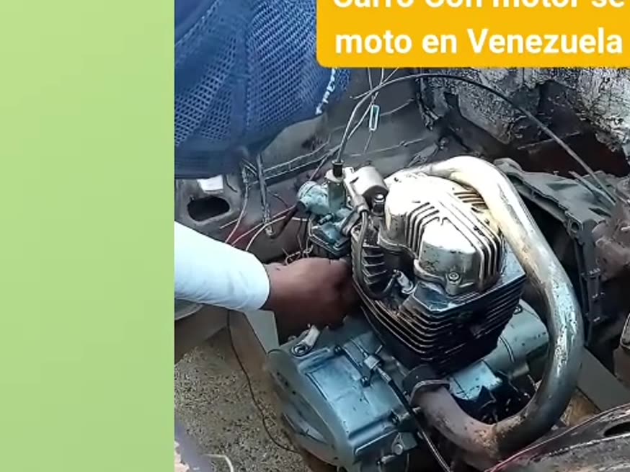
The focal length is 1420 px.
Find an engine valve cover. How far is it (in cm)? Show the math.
Pixel: (443, 232)
Endpoints: (388, 180), (496, 282)
Apparent size = sqrt((496 - 388)^2 + (282 - 180)^2) = 149 px
Physical size ≈ 18.0 cm
Distance from the camera = focal length * physical size / apparent size = 1420 * 18.0 / 149 = 171.5 cm
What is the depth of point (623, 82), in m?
1.78
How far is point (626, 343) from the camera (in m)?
1.85
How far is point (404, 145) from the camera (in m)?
1.82
